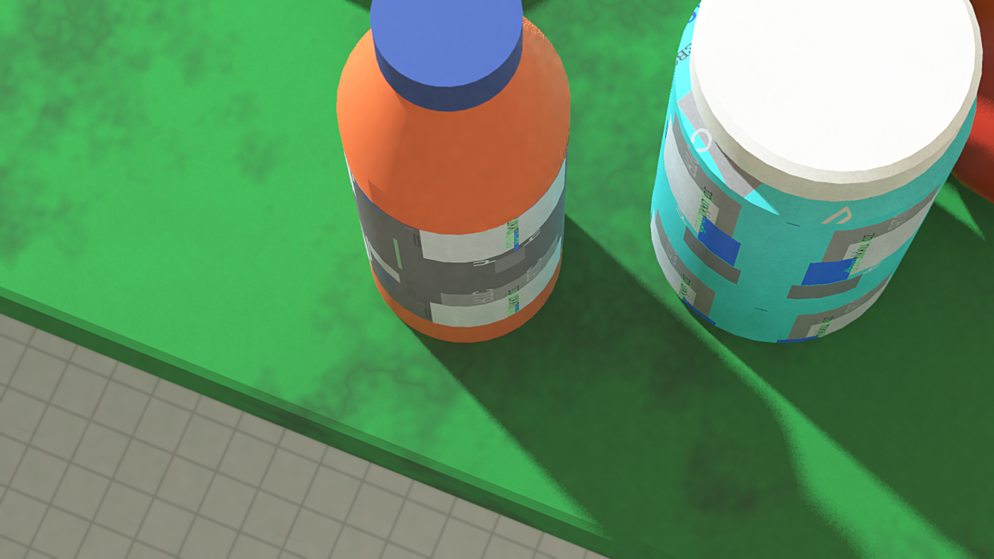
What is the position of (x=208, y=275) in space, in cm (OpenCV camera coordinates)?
(-7.6, -0.1, 55.3)

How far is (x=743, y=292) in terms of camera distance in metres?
0.507

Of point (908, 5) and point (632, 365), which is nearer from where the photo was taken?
point (908, 5)

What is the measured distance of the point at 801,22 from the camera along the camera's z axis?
17.41 inches

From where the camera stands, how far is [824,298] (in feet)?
1.654

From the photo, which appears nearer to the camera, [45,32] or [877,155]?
[877,155]

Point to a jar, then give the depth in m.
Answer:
[807,154], 0.433 m

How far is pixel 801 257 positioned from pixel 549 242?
0.064 metres

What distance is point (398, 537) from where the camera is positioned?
4.596 feet

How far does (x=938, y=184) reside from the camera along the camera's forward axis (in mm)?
457

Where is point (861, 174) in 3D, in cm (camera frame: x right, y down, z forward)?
(7.5, -2.1, 43.3)

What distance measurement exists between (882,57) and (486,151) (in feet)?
0.278

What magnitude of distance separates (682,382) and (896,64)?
0.430 feet

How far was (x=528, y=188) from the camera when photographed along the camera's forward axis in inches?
17.79

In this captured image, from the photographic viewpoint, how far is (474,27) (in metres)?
0.413

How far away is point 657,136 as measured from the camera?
0.563 meters

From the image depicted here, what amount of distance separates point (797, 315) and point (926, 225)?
0.197 ft

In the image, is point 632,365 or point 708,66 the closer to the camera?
point 708,66
